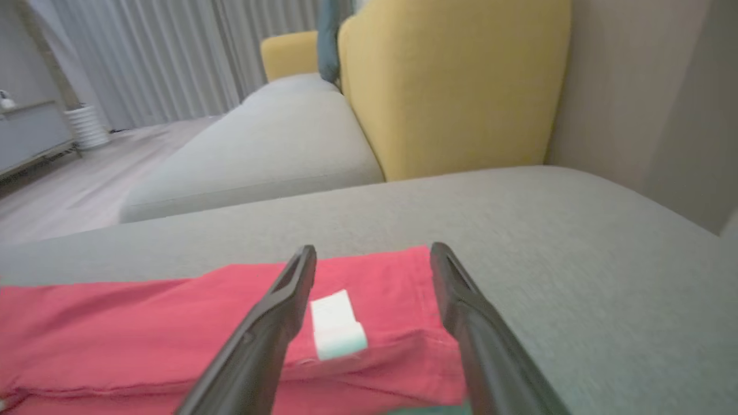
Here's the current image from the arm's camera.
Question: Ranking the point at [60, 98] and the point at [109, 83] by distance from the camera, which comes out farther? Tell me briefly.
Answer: The point at [109, 83] sits farther back.

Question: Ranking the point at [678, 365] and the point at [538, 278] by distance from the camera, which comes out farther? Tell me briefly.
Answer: The point at [538, 278] sits farther back.

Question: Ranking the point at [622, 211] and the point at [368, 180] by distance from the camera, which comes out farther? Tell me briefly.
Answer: The point at [368, 180] sits farther back.

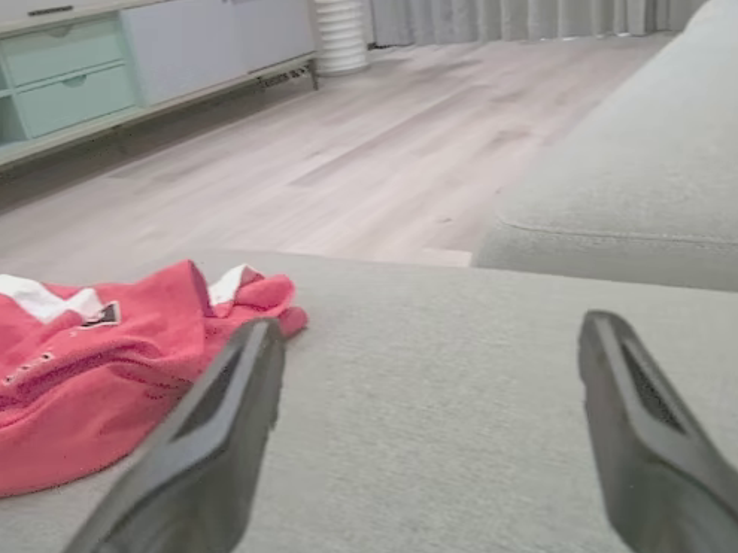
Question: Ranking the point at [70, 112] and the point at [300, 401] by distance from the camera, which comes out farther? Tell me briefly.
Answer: The point at [70, 112] sits farther back.

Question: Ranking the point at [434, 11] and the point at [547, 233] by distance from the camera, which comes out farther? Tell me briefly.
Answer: The point at [434, 11] sits farther back.

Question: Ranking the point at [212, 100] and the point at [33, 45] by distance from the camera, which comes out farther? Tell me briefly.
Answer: The point at [212, 100] sits farther back.

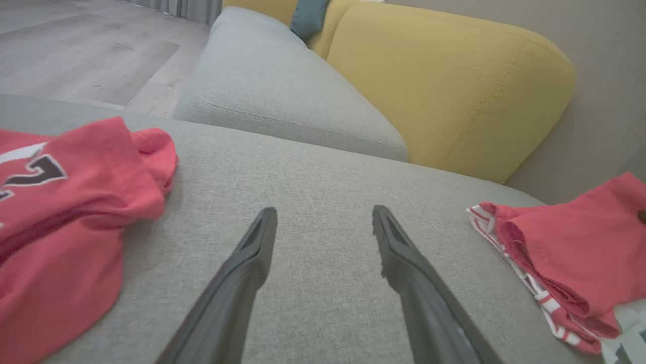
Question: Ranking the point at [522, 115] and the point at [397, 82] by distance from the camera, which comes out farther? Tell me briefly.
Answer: The point at [397, 82] sits farther back.

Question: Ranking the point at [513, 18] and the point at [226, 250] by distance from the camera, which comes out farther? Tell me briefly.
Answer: The point at [513, 18] sits farther back.

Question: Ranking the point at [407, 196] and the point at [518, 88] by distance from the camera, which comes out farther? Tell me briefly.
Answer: The point at [518, 88] sits farther back.

